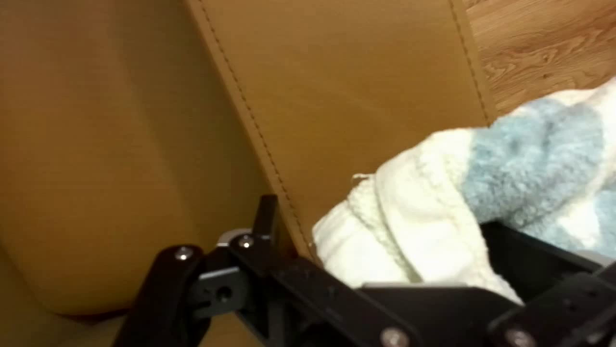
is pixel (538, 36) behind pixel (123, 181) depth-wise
Yes
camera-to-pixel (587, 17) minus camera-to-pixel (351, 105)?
Roughly 55.0 cm
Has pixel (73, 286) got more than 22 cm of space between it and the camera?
Yes
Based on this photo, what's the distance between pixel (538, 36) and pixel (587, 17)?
Roughly 9.0 cm
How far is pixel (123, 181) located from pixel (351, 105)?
Roughly 37.5 cm
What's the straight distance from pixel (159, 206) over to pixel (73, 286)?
Roughly 22.0 cm
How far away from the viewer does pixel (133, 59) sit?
Roughly 38.6 cm
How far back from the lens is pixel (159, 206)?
Roughly 43.8 cm
